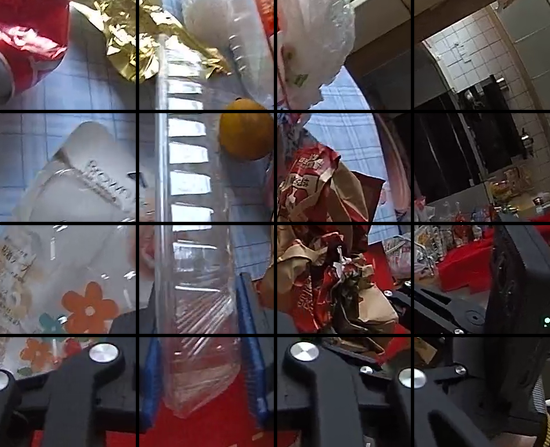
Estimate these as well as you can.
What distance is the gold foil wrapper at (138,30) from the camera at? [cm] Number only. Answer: 24.7
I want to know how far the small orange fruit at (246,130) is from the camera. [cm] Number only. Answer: 27.1
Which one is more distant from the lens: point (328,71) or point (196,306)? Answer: point (328,71)
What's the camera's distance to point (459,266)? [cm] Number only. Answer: 192.3
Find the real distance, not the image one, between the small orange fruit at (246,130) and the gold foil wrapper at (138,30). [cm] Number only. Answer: 12.5
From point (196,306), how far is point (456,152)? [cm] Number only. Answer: 351.6
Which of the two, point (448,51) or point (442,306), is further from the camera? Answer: point (448,51)
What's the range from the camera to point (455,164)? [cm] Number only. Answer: 308.3
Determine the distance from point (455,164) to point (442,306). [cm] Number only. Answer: 333.2
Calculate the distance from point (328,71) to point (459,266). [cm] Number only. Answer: 198.8
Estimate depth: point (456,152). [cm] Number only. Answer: 305.7
